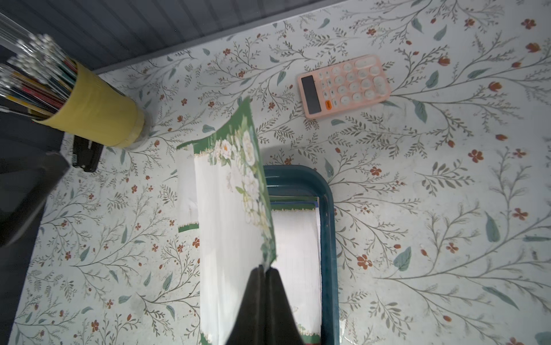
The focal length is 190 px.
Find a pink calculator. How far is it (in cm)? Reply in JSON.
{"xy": [347, 85], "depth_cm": 33.5}
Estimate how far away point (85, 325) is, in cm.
37.8
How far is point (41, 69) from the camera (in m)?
0.279
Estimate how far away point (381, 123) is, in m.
0.318
